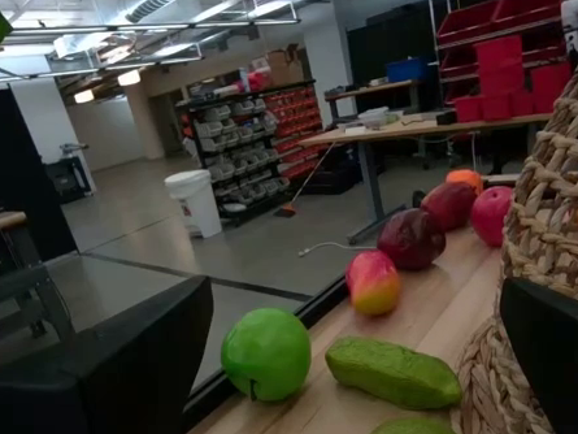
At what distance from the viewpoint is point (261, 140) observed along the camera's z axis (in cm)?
445.5

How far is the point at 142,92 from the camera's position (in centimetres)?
598.8

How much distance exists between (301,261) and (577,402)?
111.49 inches

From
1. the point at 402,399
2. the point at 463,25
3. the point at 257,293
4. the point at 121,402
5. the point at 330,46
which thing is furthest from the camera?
the point at 330,46

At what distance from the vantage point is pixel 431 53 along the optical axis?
4302 mm

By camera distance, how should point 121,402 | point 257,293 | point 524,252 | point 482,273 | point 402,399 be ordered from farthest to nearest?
point 257,293 → point 482,273 → point 402,399 → point 524,252 → point 121,402

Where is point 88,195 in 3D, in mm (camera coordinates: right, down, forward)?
(-2620, -279, 5793)

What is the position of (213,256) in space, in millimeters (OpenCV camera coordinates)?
(-587, 315, 3390)

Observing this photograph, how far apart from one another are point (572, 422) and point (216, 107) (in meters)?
4.317

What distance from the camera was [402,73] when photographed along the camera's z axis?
414.7 centimetres

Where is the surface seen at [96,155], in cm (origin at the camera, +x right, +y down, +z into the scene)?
(-257.7, -83.0, 593.2)

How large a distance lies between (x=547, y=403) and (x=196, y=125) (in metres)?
4.202

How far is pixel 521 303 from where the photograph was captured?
9.4 cm

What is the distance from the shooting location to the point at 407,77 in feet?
13.494

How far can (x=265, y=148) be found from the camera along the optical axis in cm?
448.0

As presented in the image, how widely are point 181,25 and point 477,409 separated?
19.641 ft

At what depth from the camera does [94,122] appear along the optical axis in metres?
5.864

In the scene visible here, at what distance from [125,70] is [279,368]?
6.144 m

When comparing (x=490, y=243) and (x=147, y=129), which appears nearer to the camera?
(x=490, y=243)

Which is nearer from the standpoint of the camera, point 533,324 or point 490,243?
point 533,324

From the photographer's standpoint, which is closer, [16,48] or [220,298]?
[220,298]

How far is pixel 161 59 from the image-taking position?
5.734m

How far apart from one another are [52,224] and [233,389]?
4157 millimetres
